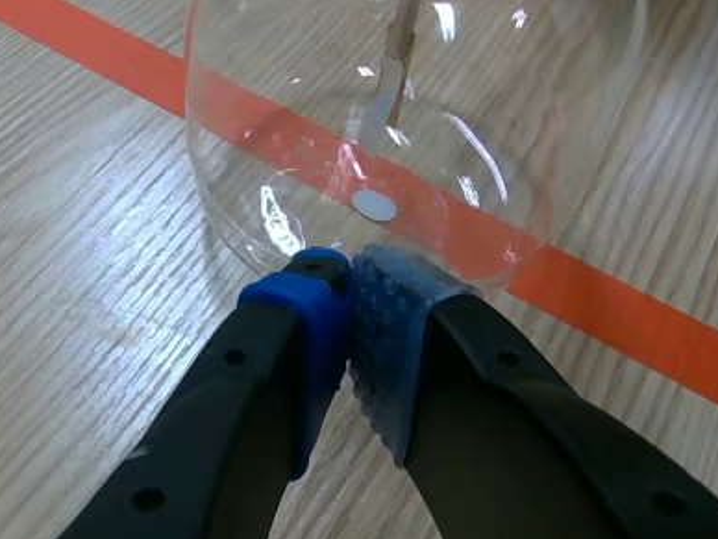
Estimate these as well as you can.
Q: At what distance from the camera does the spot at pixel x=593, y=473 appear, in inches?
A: 3in.
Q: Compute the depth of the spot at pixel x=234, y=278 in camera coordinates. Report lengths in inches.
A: 7in.
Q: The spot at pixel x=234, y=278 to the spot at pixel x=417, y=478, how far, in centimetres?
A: 7cm.
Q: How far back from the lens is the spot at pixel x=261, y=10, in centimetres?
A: 26cm.
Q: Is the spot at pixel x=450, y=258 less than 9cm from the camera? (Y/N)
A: N.
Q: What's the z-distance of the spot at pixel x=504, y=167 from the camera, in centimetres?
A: 23cm.
